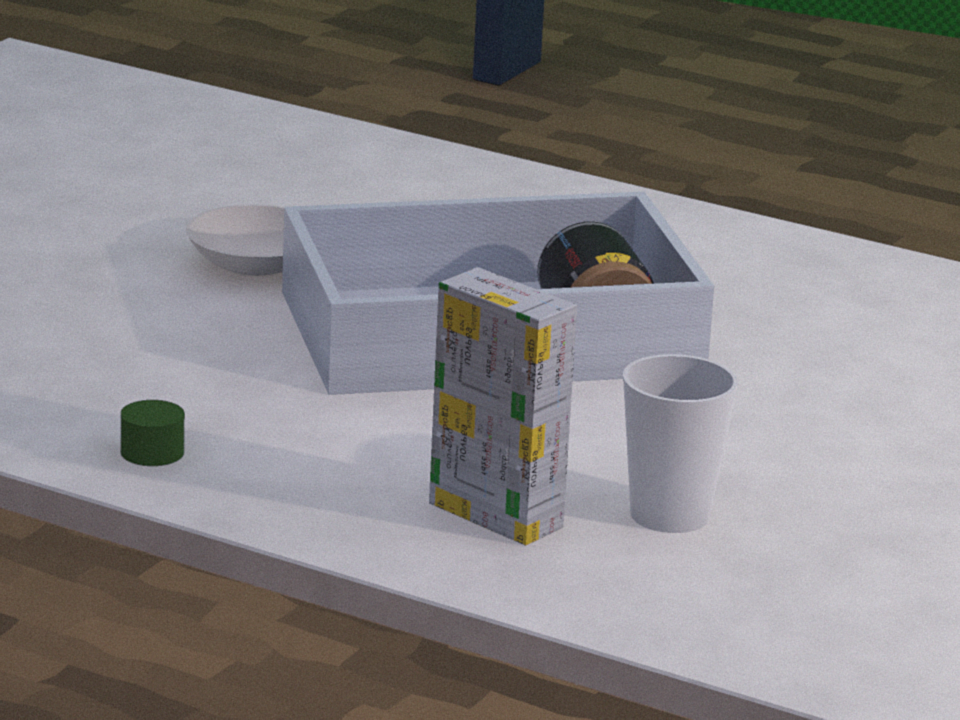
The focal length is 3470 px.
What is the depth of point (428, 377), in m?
2.65
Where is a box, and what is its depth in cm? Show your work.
Location: (502, 404)
Opposite edges: (493, 531), (508, 279)
Span in pixels = √((508 − 493)² + (531 − 279)²) = 252 px
Real span ≈ 17.9 cm
Depth = focal length × real span / span in pixels = 3470 × 17.9 / 252 = 246.5 cm
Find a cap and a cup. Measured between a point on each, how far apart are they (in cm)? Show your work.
Cap: pixel (152, 432), depth ≈ 249.6 cm
Cup: pixel (675, 438), depth ≈ 240.8 cm
Difference in the image plane ≈ 37.1 cm
Depth difference = 249.6 − 240.8 = 8.8 cm
Straight-line distance = √(difference in the image plane² + depth difference²) = √(37.1² + 8.8²) = 38.1 cm
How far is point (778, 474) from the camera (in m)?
2.54
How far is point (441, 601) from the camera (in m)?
2.34
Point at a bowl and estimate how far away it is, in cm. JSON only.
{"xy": [241, 238], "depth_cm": 289.3}
